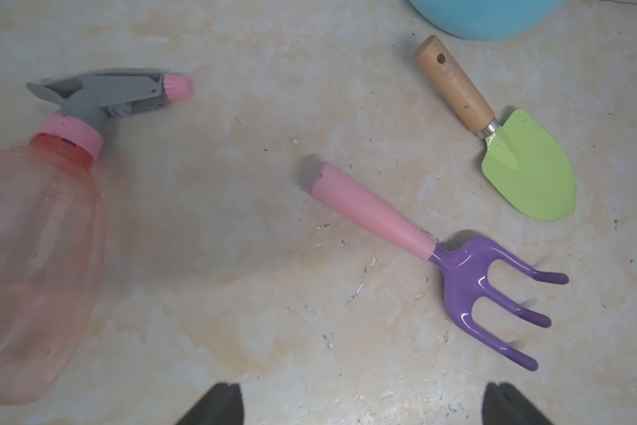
Nudging the purple pink-handled pronged rake located at [472, 279] so it sits further from the image's vertical centre line means moving it which way, left or right? -> Right.
In the camera's view, would moving the gripper a little to the right bring it sideways nearer to the purple pink-handled pronged rake located at [472, 279]? -> Yes.
